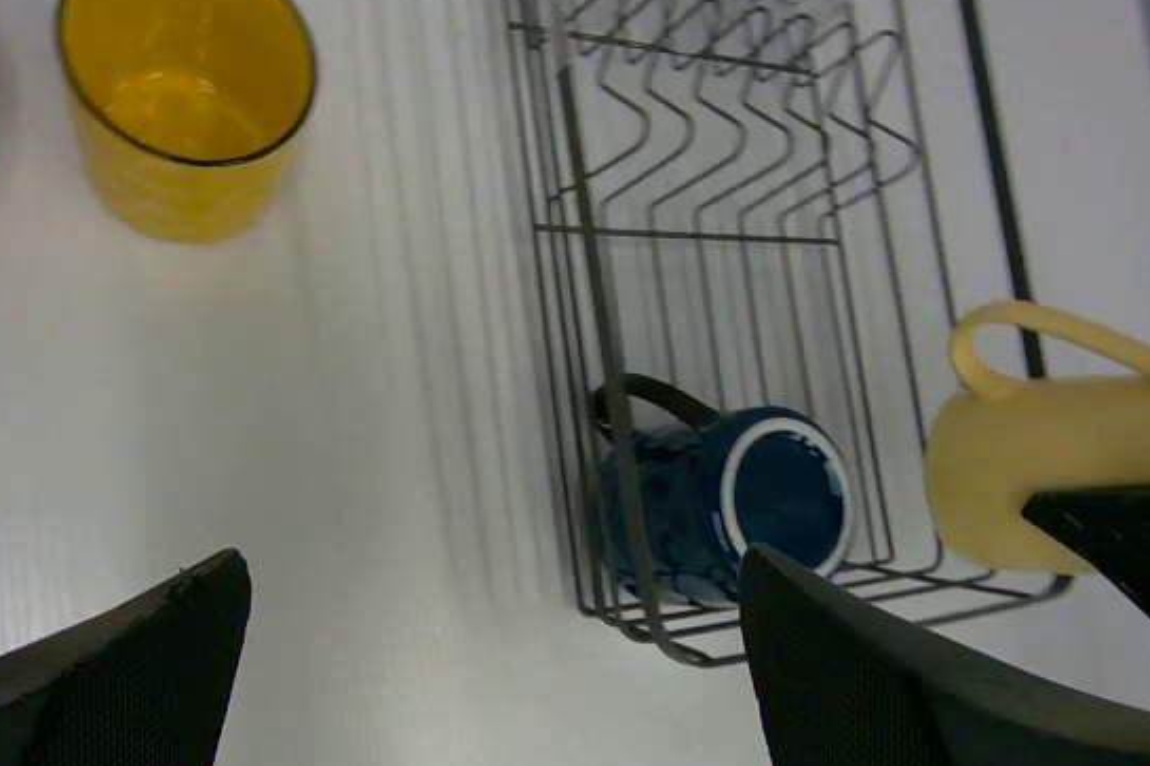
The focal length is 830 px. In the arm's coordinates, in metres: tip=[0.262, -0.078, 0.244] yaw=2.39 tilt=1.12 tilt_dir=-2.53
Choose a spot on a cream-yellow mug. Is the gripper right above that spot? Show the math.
Cream-yellow mug: at (1022, 469)
Going straight down, the gripper lands at: (281, 600)
Gap right in the image ~ 0.246 m
Gap up in the image ~ 0.045 m
Image right, in the arm's axes = (cos(yaw), sin(yaw)) = (cos(2.39), sin(2.39)) = (-0.731, 0.683)
Image up, in the arm's axes = (-sin(yaw), cos(yaw)) = (-0.683, -0.731)
Move = gap right * image right + gap up * image up = 0.246 * (-0.731, 0.683) + 0.045 * (-0.683, -0.731) = (-0.211, 0.135) m
New position = tip + move = (0.262, -0.078) + (-0.211, 0.135) = (0.051, 0.057) m
Length of the move = sqrt((-0.211)**2 + 0.135**2) = 0.250 m
Lined up (within 0.02 m)? 0.250 >= 0.02, so no
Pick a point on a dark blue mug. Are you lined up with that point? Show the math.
Dark blue mug: at (737, 505)
Going straight down, the gripper lands at: (281, 600)
Gap right in the image ~ 0.160 m
Gap up in the image ~ 0.036 m
Image right, in the arm's axes = (cos(yaw), sin(yaw)) = (cos(2.39), sin(2.39)) = (-0.731, 0.683)
Image up, in the arm's axes = (-sin(yaw), cos(yaw)) = (-0.683, -0.731)
Move = gap right * image right + gap up * image up = 0.160 * (-0.731, 0.683) + 0.036 * (-0.683, -0.731) = (-0.142, 0.083) m
New position = tip + move = (0.262, -0.078) + (-0.142, 0.083) = (0.120, 0.005) m
Length of the move = sqrt((-0.142)**2 + 0.083**2) = 0.164 m
Lined up (within 0.02 m)? 0.164 >= 0.02, so no
